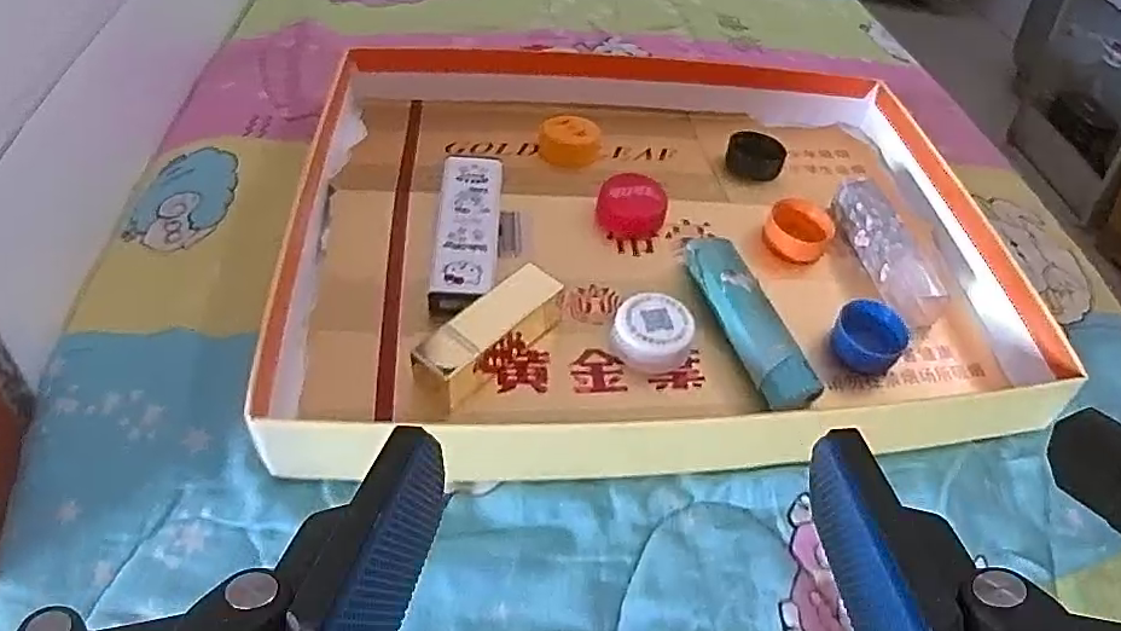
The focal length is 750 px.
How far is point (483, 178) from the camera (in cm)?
30.8
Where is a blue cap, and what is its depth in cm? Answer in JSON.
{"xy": [870, 331], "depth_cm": 29.1}
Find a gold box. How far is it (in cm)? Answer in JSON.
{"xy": [488, 341], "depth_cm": 24.4}
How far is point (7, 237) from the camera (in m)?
0.193
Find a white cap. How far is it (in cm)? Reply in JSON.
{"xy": [652, 328], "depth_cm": 26.6}
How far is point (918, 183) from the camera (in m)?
0.373
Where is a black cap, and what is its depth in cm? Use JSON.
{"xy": [756, 154], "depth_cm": 38.3}
